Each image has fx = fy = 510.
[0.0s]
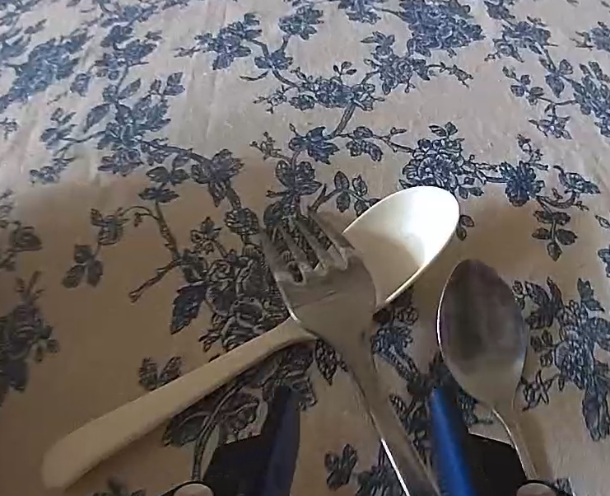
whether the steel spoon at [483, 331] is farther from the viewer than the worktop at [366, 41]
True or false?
False

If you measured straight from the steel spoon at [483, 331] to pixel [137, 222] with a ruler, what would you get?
0.130 metres

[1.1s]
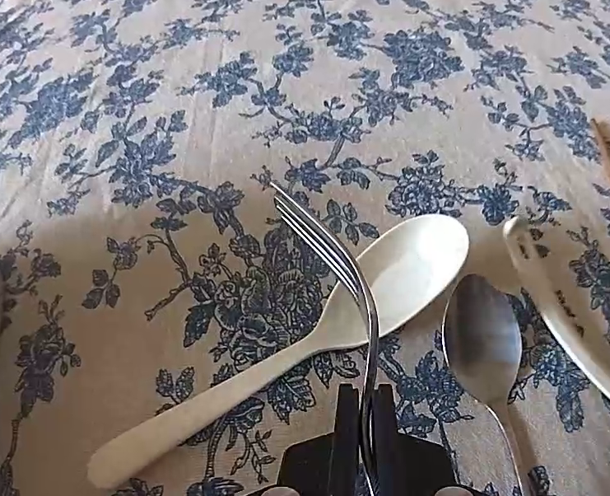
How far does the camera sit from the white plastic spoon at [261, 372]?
0.164 metres

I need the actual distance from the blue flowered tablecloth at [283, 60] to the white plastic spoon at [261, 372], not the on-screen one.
0.197 metres

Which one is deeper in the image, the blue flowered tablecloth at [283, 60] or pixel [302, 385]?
The blue flowered tablecloth at [283, 60]

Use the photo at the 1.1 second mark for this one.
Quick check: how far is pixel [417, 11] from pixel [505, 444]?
0.300 metres

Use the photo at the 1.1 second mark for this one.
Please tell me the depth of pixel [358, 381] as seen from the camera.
0.166 metres

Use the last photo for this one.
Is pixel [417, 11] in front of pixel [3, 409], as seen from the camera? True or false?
False

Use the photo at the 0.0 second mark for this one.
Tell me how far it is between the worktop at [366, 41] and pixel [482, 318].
0.166 metres

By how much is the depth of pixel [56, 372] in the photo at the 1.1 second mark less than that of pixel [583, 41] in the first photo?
0.086 metres

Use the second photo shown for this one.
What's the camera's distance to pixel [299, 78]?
0.278 metres

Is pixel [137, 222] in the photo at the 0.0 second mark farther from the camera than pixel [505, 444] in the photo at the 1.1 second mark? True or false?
True

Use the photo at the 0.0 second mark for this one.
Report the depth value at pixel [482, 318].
0.150 metres

